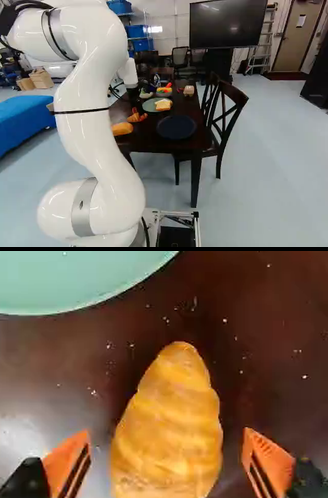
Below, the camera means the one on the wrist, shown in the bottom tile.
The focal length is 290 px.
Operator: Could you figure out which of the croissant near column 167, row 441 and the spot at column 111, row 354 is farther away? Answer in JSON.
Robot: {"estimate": "spot at column 111, row 354"}
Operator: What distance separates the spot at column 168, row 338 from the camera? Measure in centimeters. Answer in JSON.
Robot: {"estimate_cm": 18.0}
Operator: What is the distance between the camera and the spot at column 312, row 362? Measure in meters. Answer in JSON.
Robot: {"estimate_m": 0.176}
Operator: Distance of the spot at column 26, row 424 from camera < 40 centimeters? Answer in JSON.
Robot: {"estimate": true}
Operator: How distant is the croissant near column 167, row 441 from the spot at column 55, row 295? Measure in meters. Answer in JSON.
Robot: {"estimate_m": 0.101}
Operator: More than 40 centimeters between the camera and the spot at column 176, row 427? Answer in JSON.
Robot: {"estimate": false}
